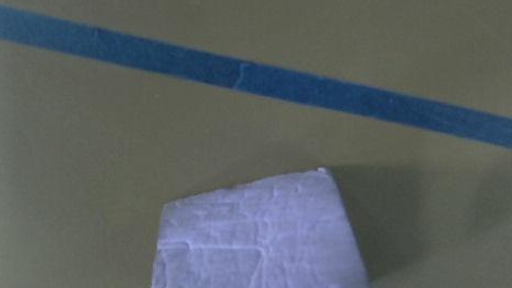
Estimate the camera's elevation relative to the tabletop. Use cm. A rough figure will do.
15 centimeters
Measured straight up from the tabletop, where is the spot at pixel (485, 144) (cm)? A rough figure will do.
0 centimeters
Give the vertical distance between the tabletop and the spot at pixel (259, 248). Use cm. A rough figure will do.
4 centimeters
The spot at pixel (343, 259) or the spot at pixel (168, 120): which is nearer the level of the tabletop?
the spot at pixel (168, 120)
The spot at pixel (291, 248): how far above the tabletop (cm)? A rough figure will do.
4 centimeters
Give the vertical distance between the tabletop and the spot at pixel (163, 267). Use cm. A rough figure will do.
4 centimeters
